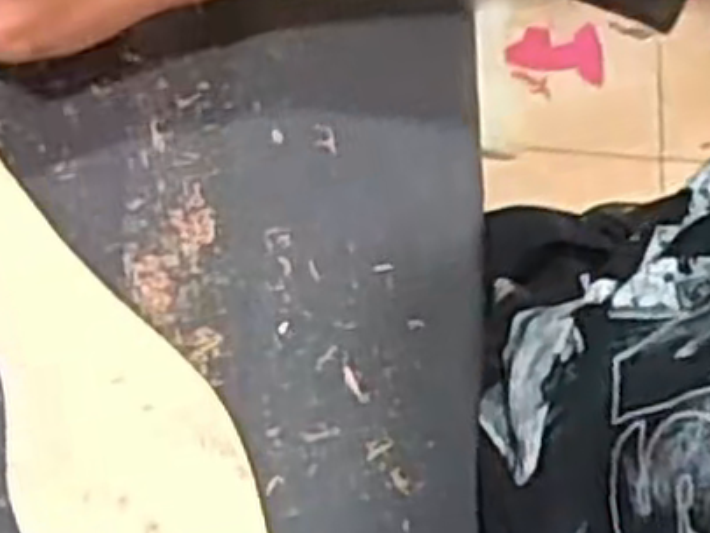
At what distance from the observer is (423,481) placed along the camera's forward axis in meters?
0.461

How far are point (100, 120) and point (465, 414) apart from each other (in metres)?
0.194

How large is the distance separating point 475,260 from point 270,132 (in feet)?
0.330

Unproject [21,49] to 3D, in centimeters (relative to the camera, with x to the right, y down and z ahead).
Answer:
(-12.2, -7.9, 43.9)

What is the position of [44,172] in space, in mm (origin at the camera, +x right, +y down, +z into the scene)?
(-128, -39, 494)

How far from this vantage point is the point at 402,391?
0.473 m

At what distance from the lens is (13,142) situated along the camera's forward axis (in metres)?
0.497

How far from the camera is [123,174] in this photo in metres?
0.500

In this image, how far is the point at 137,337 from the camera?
0.462 meters

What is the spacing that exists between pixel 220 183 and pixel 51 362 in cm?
10.6

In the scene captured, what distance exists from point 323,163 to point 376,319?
0.072 metres

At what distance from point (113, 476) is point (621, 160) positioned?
3.989 ft

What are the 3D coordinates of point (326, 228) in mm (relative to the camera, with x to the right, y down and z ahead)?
(-12, -15, 496)

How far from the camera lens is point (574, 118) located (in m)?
1.579

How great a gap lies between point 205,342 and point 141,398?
0.039 meters

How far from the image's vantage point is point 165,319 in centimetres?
47.9

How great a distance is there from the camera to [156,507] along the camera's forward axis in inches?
17.13

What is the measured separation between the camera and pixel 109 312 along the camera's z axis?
0.463m
